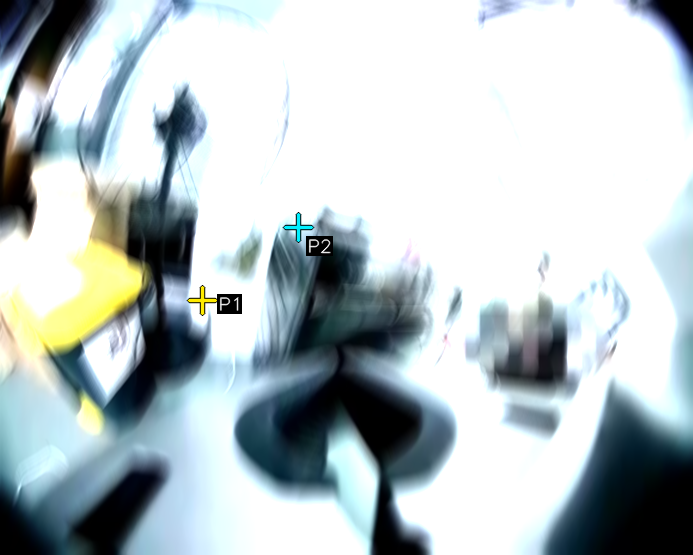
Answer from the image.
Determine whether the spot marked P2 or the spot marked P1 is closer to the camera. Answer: The spot marked P2 is nearer the lens.
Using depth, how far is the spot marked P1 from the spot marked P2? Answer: They're about 89.5 centimeters apart.
